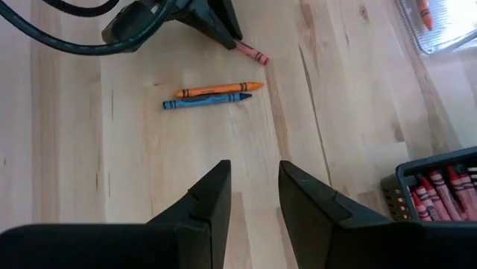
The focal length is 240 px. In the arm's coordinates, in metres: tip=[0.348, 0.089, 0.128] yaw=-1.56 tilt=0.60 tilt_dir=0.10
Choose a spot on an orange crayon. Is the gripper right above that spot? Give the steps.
Orange crayon: at (247, 86)
Where the gripper would land: (255, 184)
Offset right in the image ~ -0.006 m
Offset up in the image ~ 0.100 m
Image right, in the arm's axes = (cos(yaw), sin(yaw)) = (cos(-1.56), sin(-1.56)) = (0.011, -1.000)
Image up, in the arm's axes = (-sin(yaw), cos(yaw)) = (1.000, 0.011)
Move = offset right * image right + offset up * image up = -0.006 * (0.011, -1.000) + 0.100 * (1.000, 0.011) = (0.100, 0.007) m
Target = tip + move = (0.348, 0.089) + (0.100, 0.007) = (0.448, 0.096) m
Length of the move = sqrt(0.100**2 + 0.007**2) = 0.100 m
Lined up (within 0.02 m)? 0.100 >= 0.02, so no
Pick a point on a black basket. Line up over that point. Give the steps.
Black basket: at (396, 184)
Where the gripper would land: (255, 184)
Offset right in the image ~ 0.117 m
Offset up in the image ~ -0.001 m
Image right, in the arm's axes = (cos(yaw), sin(yaw)) = (cos(-1.56), sin(-1.56)) = (0.011, -1.000)
Image up, in the arm's axes = (-sin(yaw), cos(yaw)) = (1.000, 0.011)
Move = offset right * image right + offset up * image up = 0.117 * (0.011, -1.000) + (-0.001) * (1.000, 0.011) = (0.000, -0.117) m
Target = tip + move = (0.348, 0.089) + (0.000, -0.117) = (0.348, -0.028) m
Length of the move = sqrt(0.000**2 + (-0.117)**2) = 0.117 m
Already lined up (within 0.02 m)? 0.117 >= 0.02, so no
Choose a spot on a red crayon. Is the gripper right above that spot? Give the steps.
Red crayon: at (441, 209)
Where the gripper would land: (255, 184)
Offset right in the image ~ 0.172 m
Offset up in the image ~ -0.024 m
Image right, in the arm's axes = (cos(yaw), sin(yaw)) = (cos(-1.56), sin(-1.56)) = (0.011, -1.000)
Image up, in the arm's axes = (-sin(yaw), cos(yaw)) = (1.000, 0.011)
Move = offset right * image right + offset up * image up = 0.172 * (0.011, -1.000) + (-0.024) * (1.000, 0.011) = (-0.022, -0.172) m
Target = tip + move = (0.348, 0.089) + (-0.022, -0.172) = (0.326, -0.083) m
Length of the move = sqrt((-0.022)**2 + (-0.172)**2) = 0.173 m
Lined up (within 0.02 m)? 0.173 >= 0.02, so no
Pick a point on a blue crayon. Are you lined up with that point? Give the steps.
Blue crayon: at (234, 97)
Where the gripper would land: (255, 184)
Offset right in the image ~ -0.020 m
Offset up in the image ~ 0.088 m
Image right, in the arm's axes = (cos(yaw), sin(yaw)) = (cos(-1.56), sin(-1.56)) = (0.011, -1.000)
Image up, in the arm's axes = (-sin(yaw), cos(yaw)) = (1.000, 0.011)
Move = offset right * image right + offset up * image up = -0.020 * (0.011, -1.000) + 0.088 * (1.000, 0.011) = (0.088, 0.021) m
Target = tip + move = (0.348, 0.089) + (0.088, 0.021) = (0.436, 0.110) m
Length of the move = sqrt(0.088**2 + 0.021**2) = 0.090 m
Lined up (within 0.02 m)? 0.090 >= 0.02, so no
